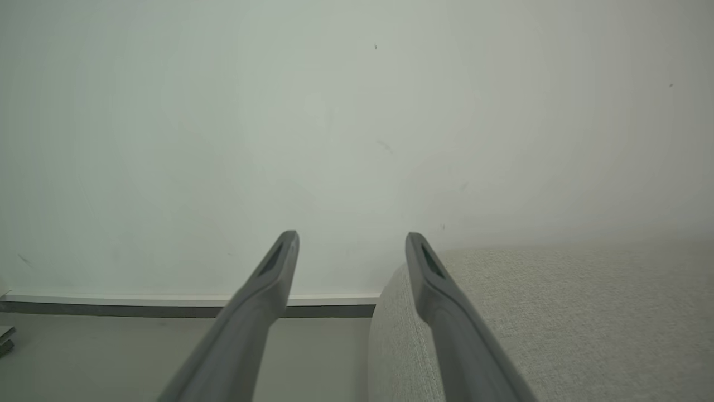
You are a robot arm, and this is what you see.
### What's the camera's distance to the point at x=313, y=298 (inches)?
26.7 inches

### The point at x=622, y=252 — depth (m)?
0.299 meters

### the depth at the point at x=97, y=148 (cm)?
52.7 centimeters

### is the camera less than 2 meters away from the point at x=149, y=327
Yep

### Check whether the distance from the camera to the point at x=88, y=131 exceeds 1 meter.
Nope

